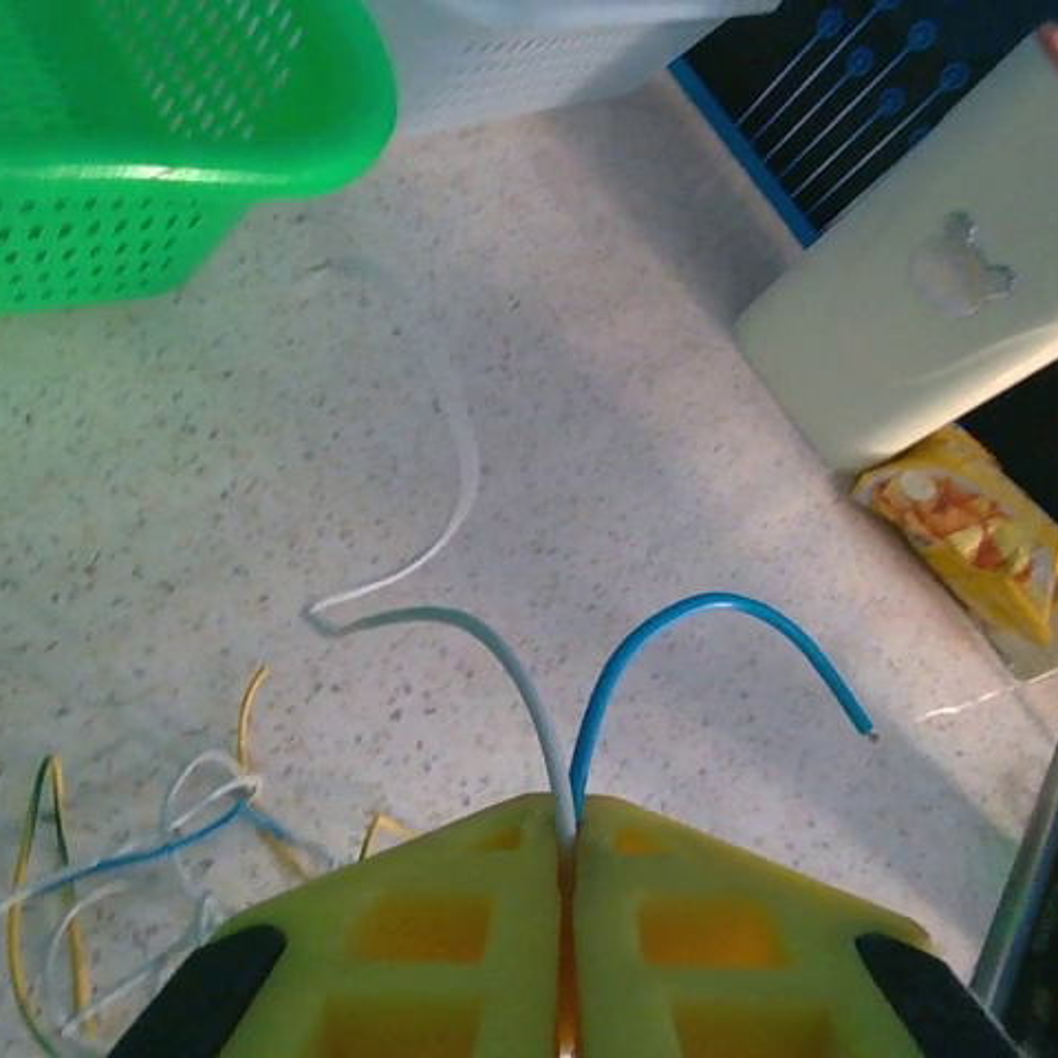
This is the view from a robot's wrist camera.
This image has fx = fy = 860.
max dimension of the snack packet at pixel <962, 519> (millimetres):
113
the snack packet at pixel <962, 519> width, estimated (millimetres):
72
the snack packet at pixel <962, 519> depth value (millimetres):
468
